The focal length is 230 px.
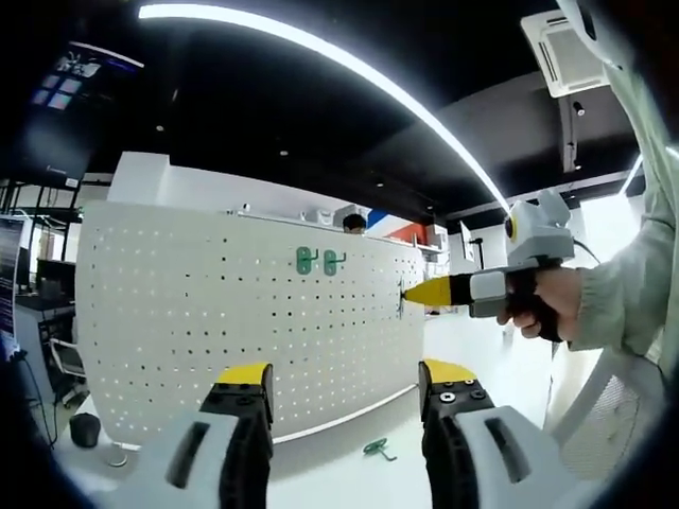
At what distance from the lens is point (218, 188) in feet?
8.018

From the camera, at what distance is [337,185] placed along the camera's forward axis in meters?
3.351

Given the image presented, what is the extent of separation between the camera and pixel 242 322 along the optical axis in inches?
11.12

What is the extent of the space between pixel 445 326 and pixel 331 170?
2.527m

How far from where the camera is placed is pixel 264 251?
31.6 centimetres

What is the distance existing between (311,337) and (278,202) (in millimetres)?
2881

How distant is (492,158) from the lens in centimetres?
272.4

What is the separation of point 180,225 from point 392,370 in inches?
19.37

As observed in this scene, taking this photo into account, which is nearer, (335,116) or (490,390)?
(490,390)

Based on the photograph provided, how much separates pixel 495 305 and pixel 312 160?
298.7 centimetres

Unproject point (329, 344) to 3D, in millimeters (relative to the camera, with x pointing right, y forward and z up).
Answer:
(-25, 365, -145)

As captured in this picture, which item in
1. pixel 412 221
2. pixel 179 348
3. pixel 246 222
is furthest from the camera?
pixel 412 221

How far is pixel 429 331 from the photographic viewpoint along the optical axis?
4.069 ft

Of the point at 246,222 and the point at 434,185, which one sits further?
the point at 434,185

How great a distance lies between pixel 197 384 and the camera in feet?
0.735

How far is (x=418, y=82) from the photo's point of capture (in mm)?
1623

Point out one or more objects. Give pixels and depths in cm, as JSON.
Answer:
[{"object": "loose green hook", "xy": [373, 449], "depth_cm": 25.6}, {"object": "white perforated mounting plate", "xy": [191, 317], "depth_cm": 23.8}]

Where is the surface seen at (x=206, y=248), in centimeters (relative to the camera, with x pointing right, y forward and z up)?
(-18.5, 26.2, 1.4)
